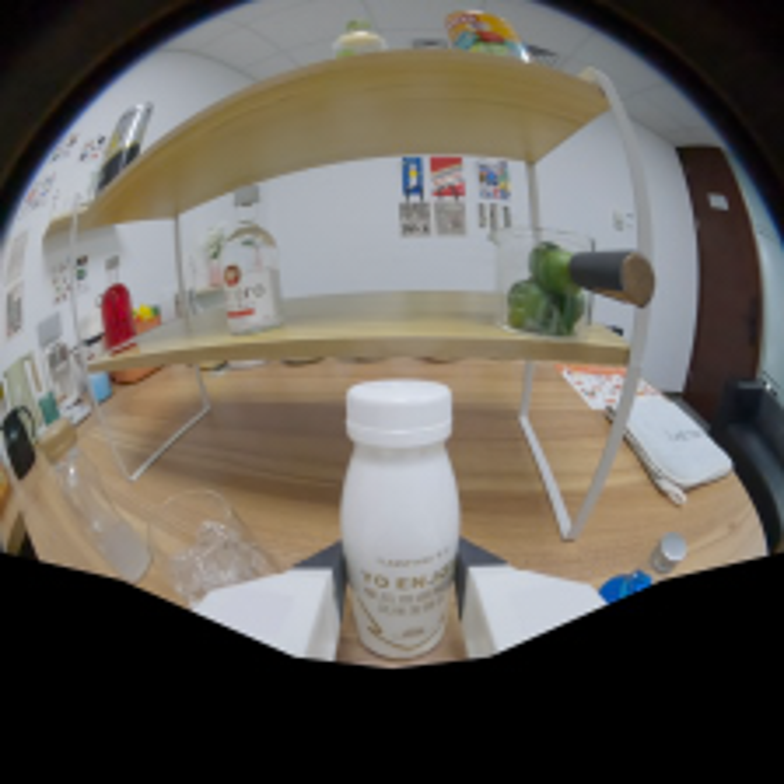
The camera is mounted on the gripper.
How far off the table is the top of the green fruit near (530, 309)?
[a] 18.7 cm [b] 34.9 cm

[a]

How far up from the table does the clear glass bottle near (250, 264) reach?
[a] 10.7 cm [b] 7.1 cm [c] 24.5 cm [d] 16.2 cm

[c]

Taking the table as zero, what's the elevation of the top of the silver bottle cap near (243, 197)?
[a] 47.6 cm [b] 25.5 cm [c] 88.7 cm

[b]

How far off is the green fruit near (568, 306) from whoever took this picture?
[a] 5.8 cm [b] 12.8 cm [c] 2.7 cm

[b]

